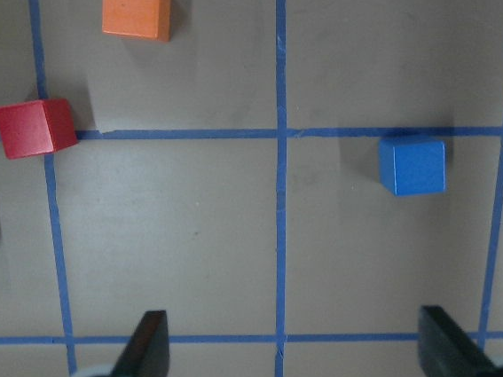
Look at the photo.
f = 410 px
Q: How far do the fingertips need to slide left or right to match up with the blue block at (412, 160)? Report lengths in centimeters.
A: For the blue block at (412, 160): 13.1 centimeters to the right.
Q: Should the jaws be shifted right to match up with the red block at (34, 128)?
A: No
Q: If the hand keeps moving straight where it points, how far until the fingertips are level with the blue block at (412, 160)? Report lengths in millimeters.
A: Approximately 234 millimeters.
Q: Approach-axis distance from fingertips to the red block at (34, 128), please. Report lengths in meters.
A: 0.226 meters from the fingertips.
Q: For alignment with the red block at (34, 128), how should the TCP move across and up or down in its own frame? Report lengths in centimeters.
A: In the gripper's own frame, pointing the fingers straight at the red block at (34, 128) calls for a shift of 22.0 centimeters to the left and 7.0 centimeters up.
